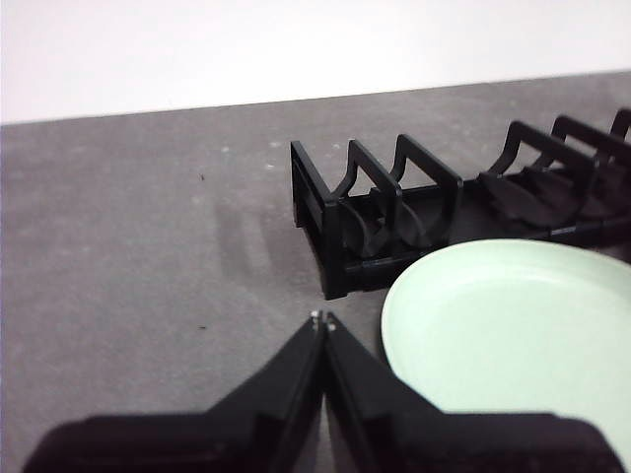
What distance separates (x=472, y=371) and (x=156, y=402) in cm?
18.0

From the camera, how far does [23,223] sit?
406 mm

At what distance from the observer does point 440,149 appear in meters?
0.558

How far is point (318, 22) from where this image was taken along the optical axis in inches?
27.18

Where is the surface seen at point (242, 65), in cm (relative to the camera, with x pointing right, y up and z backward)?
(-12.5, 26.6, -69.4)

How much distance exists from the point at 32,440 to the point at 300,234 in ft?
0.767

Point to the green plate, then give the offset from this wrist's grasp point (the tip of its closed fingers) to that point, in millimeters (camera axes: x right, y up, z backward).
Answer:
(513, 335), offset (122, -36, -155)

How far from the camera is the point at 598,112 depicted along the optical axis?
672 mm

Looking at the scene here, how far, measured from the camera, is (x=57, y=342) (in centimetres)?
28.3

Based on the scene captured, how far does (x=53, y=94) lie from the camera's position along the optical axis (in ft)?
2.128

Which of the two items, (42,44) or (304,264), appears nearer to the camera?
(304,264)

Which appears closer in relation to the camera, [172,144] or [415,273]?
[415,273]

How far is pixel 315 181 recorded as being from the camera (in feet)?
1.035

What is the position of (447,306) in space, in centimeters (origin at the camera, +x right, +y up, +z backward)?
(8.5, -4.8, -30.6)

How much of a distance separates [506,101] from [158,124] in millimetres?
535

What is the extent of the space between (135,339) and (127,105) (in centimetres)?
50.8

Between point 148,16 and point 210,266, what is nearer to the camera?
point 210,266

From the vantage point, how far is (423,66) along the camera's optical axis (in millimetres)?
764
